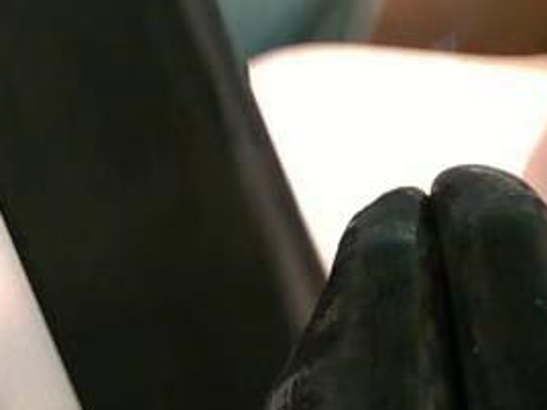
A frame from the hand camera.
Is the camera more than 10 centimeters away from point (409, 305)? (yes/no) No
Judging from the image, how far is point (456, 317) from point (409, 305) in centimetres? 0.4
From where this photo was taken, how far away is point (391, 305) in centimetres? 7.1
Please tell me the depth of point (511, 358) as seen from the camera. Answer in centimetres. 6.3
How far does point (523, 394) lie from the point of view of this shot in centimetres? 6.0
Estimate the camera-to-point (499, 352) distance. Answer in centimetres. 6.4
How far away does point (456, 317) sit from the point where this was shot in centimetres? 7.0
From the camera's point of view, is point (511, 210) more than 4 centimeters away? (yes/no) Yes
